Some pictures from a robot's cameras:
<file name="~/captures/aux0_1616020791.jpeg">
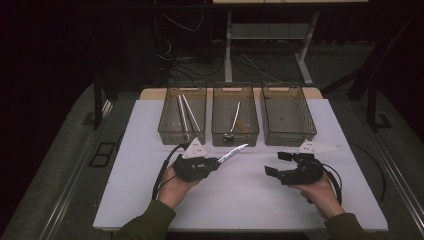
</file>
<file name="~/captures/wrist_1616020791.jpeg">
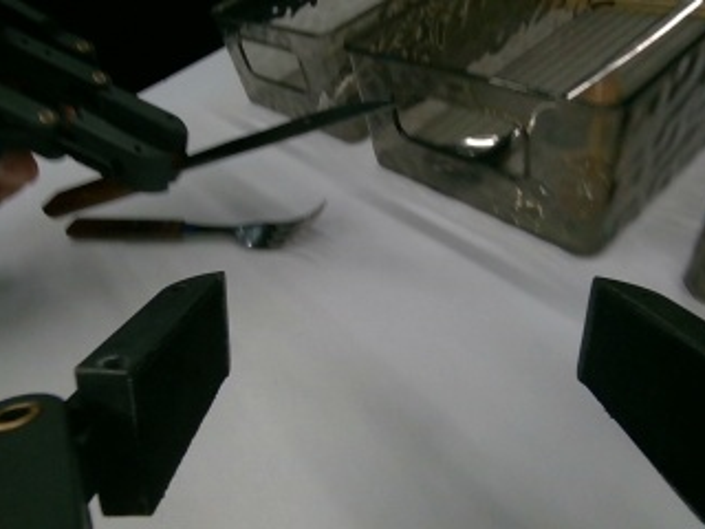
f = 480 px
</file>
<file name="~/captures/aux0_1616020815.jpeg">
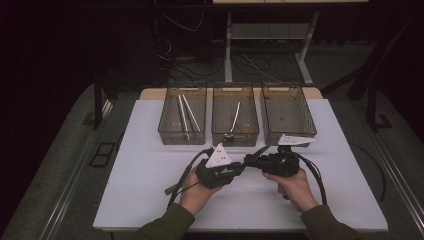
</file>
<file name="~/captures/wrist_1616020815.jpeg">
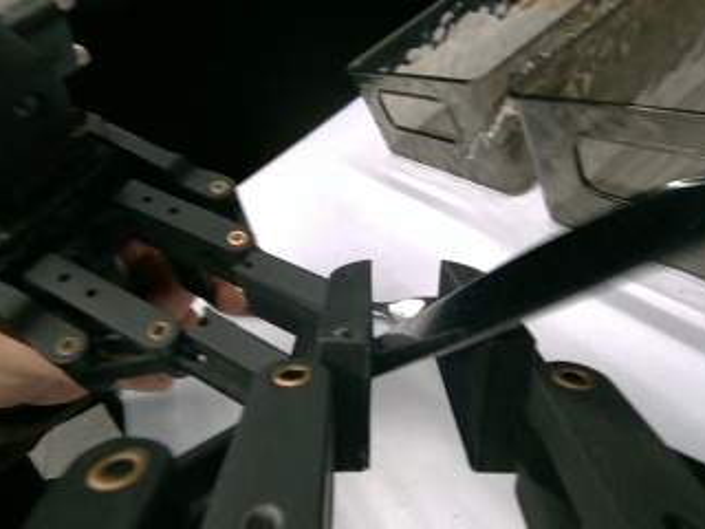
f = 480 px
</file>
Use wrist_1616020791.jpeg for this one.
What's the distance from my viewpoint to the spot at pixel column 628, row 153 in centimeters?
The spot at pixel column 628, row 153 has a depth from the camera of 18.1 cm.

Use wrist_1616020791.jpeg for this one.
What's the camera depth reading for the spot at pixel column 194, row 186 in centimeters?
The spot at pixel column 194, row 186 sits 35.1 cm from the camera.

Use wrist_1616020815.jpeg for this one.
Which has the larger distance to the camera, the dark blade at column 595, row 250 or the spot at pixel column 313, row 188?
As for the dark blade at column 595, row 250 and the spot at pixel column 313, row 188, the farther away is the spot at pixel column 313, row 188.

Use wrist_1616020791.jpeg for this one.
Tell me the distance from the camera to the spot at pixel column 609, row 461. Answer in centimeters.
Relative to the camera, the spot at pixel column 609, row 461 sits at a depth of 15.3 cm.

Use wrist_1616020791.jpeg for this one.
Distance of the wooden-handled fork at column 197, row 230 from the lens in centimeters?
The distance from the camera to the wooden-handled fork at column 197, row 230 is 30.3 cm.

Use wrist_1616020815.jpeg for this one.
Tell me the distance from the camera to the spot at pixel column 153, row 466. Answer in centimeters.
The distance between the lens and the spot at pixel column 153, row 466 is 5.5 cm.

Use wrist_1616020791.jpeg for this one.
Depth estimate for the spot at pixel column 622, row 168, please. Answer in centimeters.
The photo places the spot at pixel column 622, row 168 at a depth of 18.4 cm.

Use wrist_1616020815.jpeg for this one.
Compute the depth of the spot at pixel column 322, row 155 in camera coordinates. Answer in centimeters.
The z-distance from the camera to the spot at pixel column 322, row 155 is 46.6 cm.

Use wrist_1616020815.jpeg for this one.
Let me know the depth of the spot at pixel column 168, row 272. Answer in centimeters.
In camera coordinates, the spot at pixel column 168, row 272 has a depth of 18.0 cm.

